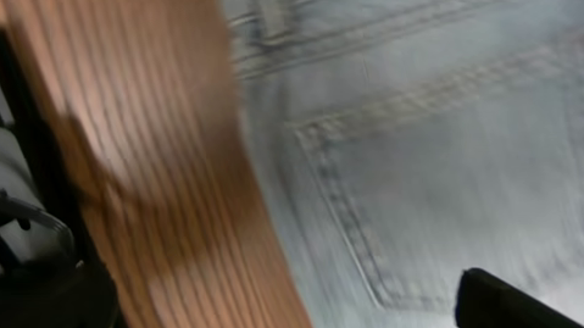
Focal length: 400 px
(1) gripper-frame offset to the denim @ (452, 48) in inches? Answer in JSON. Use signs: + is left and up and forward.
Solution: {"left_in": -3.2, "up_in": 1.2, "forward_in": 4.8}
